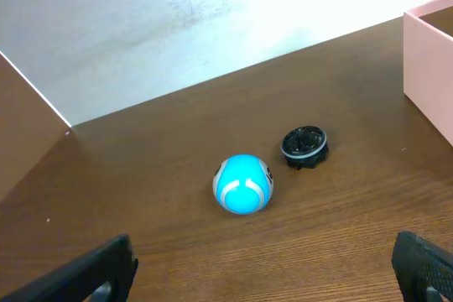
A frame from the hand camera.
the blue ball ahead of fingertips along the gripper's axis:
14.0 cm.
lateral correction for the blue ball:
Left.
